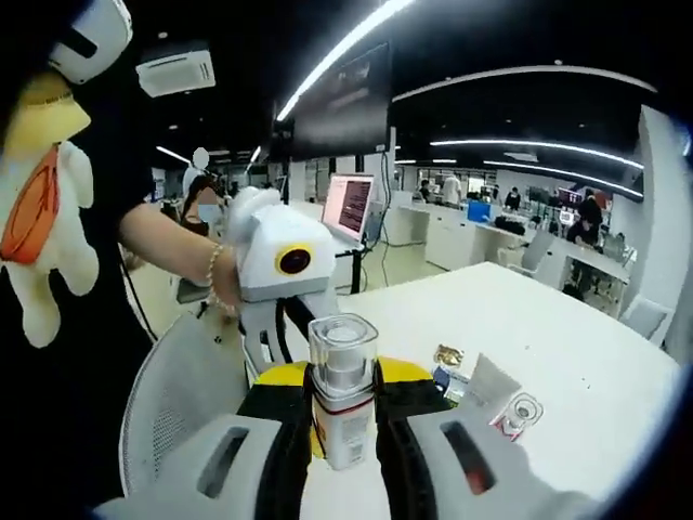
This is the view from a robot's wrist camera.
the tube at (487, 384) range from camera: 0.17 metres
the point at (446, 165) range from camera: 4.93 metres
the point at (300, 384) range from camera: 0.09 metres
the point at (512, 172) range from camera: 4.16 metres
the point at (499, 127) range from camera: 3.00 metres
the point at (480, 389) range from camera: 0.18 metres
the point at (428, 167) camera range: 4.99 metres
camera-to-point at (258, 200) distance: 0.16 metres
